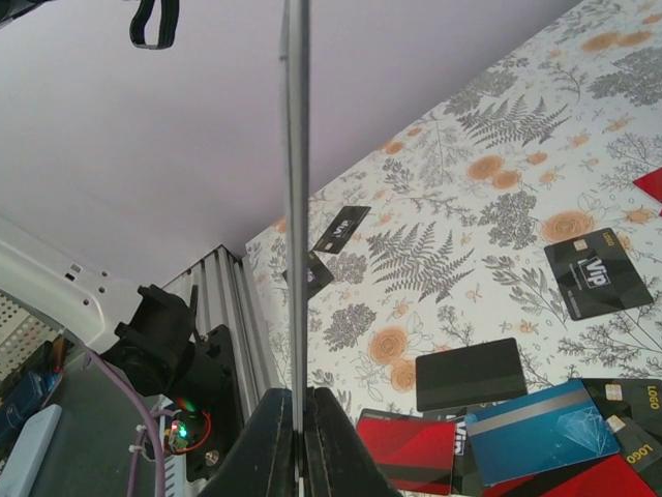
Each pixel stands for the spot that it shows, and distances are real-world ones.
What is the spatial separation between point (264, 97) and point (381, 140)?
0.676ft

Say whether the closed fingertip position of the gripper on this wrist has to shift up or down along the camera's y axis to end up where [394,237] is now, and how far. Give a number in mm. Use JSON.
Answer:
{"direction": "up", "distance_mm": 48}

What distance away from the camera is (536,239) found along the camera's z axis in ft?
1.41

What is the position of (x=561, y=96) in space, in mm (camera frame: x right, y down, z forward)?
(277, -183, 558)

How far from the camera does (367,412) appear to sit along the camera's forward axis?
391mm

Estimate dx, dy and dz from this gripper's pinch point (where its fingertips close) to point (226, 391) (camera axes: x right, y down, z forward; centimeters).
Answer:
(-11.2, 12.5, 38.9)

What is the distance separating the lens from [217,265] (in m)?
0.73

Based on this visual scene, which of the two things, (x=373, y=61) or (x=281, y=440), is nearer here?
(x=281, y=440)

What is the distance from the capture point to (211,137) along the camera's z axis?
66.2 cm

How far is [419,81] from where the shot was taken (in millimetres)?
712

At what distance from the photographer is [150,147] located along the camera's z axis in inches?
25.29

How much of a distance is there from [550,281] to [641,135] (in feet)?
0.61

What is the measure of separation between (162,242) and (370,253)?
0.38 metres

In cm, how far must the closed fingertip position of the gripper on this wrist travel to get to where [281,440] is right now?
2.5

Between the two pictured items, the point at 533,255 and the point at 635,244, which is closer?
the point at 635,244

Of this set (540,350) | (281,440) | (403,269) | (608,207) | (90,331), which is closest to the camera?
(281,440)

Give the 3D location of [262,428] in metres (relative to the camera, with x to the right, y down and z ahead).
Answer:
(-0.011, 0.029, 0.072)

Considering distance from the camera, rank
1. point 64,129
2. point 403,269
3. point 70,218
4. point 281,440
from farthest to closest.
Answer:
point 70,218 → point 64,129 → point 403,269 → point 281,440

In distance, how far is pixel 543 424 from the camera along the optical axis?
1.027 ft

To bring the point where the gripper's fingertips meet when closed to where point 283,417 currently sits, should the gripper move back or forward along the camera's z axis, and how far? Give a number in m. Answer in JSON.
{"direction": "back", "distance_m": 0.018}

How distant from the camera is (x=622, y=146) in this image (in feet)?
1.49

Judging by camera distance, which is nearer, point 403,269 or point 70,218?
point 403,269

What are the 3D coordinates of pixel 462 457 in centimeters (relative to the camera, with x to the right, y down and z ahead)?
(9.4, 15.0, 32.6)

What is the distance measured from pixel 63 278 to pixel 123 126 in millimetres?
320

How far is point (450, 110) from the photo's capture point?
26.55 inches

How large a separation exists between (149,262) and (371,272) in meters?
0.42

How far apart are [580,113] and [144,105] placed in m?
0.55
